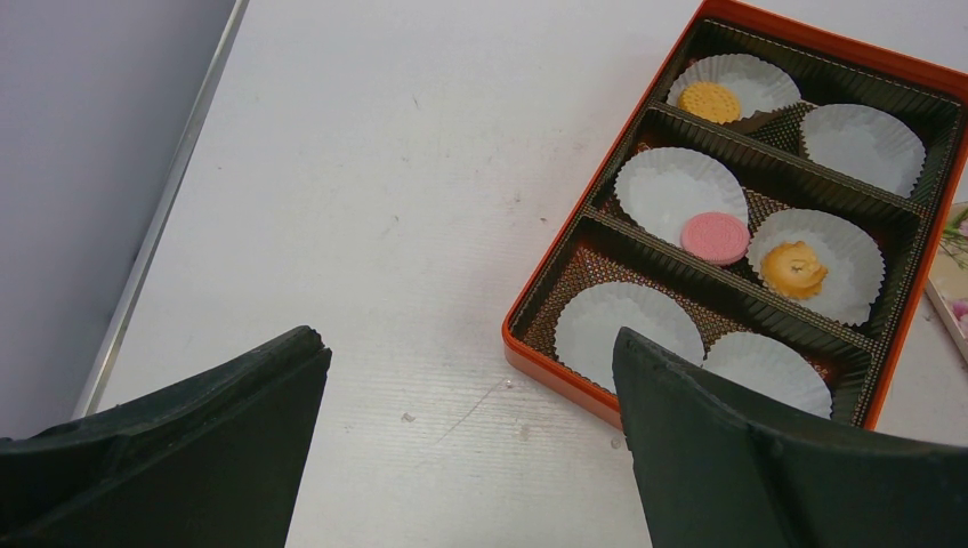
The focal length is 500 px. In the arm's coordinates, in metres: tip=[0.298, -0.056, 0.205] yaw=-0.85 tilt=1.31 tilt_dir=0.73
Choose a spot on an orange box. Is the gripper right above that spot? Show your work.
Orange box: pixel (529, 357)
Going straight down, the gripper lands at: (491, 426)
Gap right in the picture ~ 0.024 m
Gap up in the picture ~ 0.033 m
Picture right, in the arm's axes = (cos(yaw), sin(yaw)) = (cos(-0.85), sin(-0.85)) = (0.660, -0.751)
Picture up, in the arm's axes = (-sin(yaw), cos(yaw)) = (0.751, 0.660)
Move = gap right * picture right + gap up * picture up = 0.024 * (0.660, -0.751) + 0.033 * (0.751, 0.660) = (0.041, 0.004) m
Target = tip + move = (0.298, -0.056) + (0.041, 0.004) = (0.339, -0.052) m
Distance to move = sqrt(0.041**2 + 0.004**2) = 0.041 m
Lined up (within 0.02 m)? 0.041 >= 0.02, so no
